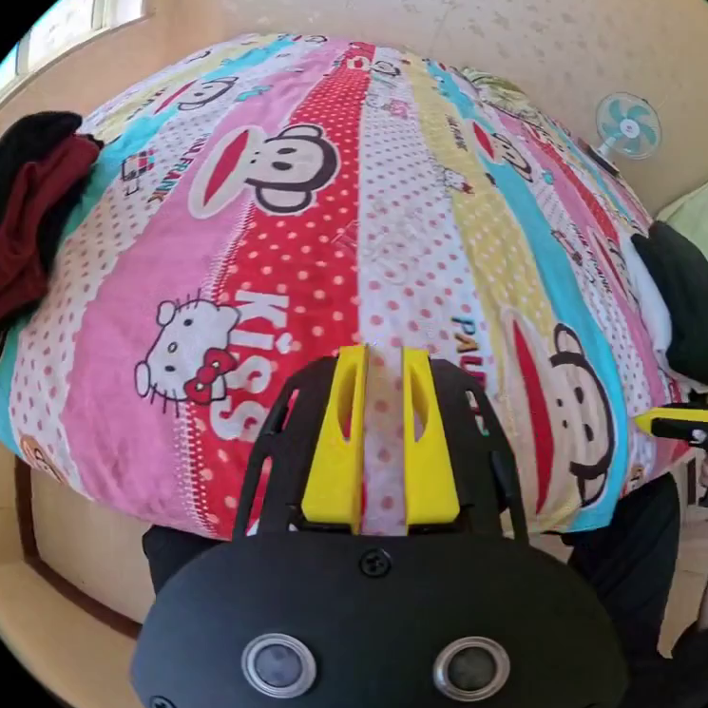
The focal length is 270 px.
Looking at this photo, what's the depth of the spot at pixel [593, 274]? 33.7 cm.
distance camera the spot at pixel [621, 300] 32.8 cm.
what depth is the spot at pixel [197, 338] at 17.3 cm.
